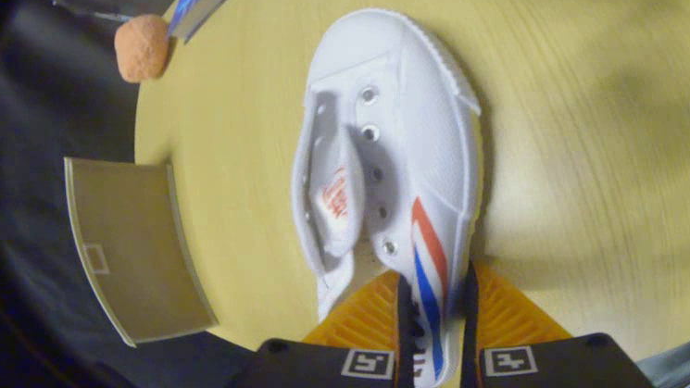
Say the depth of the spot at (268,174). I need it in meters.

0.245

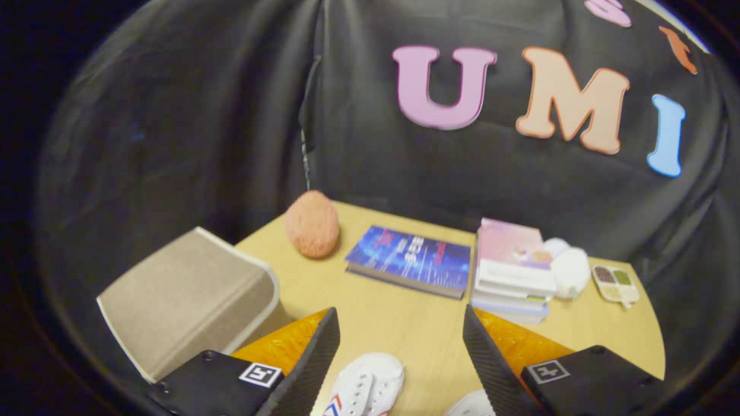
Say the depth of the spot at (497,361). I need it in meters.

0.077

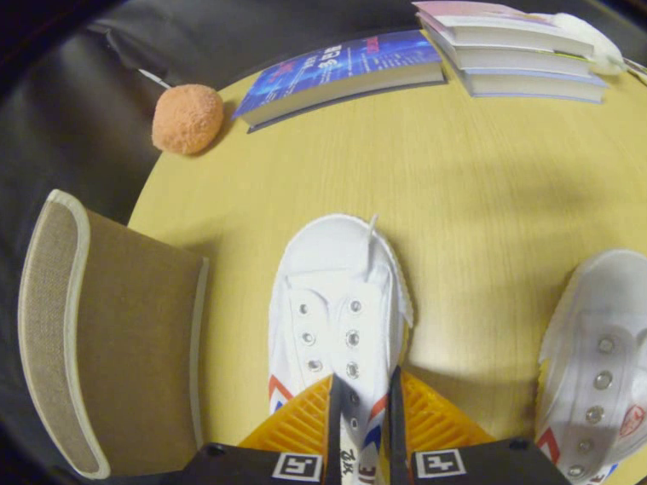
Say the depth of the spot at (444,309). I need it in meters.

0.141

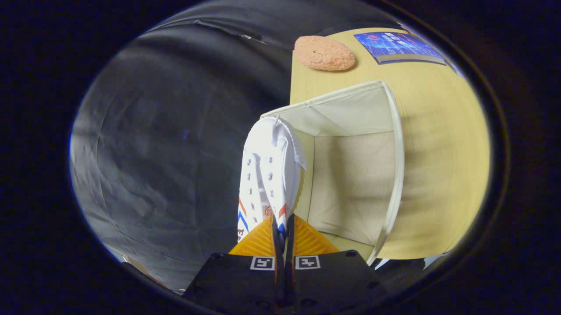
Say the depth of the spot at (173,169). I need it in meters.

0.337

